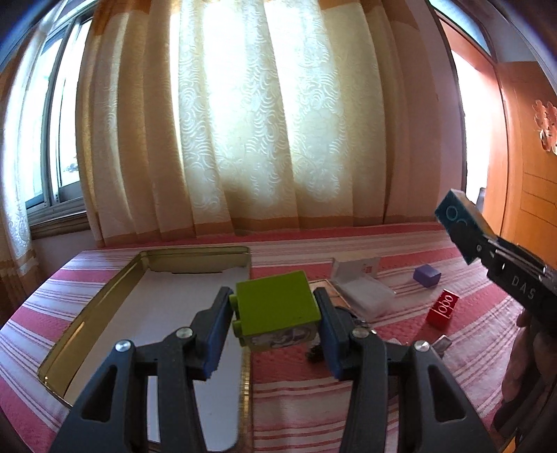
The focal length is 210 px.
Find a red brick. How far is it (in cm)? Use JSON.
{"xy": [443, 308], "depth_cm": 19.5}
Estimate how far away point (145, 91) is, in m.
0.332
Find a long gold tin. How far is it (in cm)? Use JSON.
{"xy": [104, 299], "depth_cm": 20.6}
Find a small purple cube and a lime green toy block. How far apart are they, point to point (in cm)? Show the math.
Small purple cube: at (426, 275), depth ≈ 27.2 cm
Lime green toy block: at (276, 306), depth ≈ 9.9 cm
Difference in the image plane ≈ 24.8 cm
Depth difference = 27.2 − 9.9 = 17.3 cm
Total distance = √(difference in the image plane² + depth difference²) = √(24.8² + 17.3²) = 30.2 cm
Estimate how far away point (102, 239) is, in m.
0.469
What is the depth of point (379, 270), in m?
0.336
